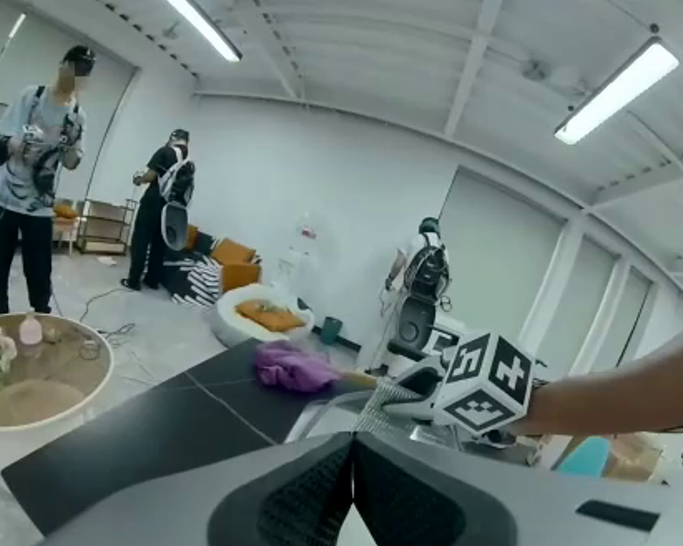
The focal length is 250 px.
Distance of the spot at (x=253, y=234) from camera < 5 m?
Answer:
yes
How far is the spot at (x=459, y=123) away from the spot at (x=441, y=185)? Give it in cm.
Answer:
about 72.7 cm
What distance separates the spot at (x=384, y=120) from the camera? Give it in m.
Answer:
about 2.741 m
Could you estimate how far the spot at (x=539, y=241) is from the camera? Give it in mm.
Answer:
about 2639 mm
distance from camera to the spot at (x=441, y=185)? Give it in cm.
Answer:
about 279.3 cm
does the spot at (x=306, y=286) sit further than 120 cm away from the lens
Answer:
yes
